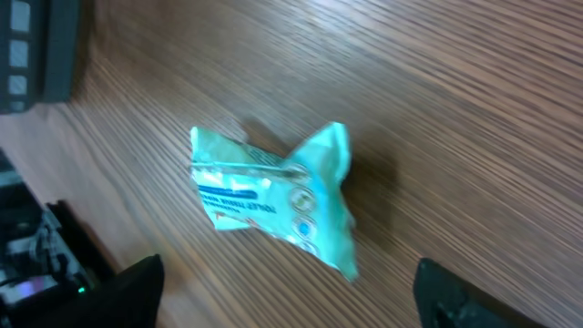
Should the end effector go left or right so it's aligned with the teal packet at (268, 192)?
Answer: left
What distance along the pointing axis separates the jaws from the teal packet at (268, 192)?
Answer: 6.6 cm
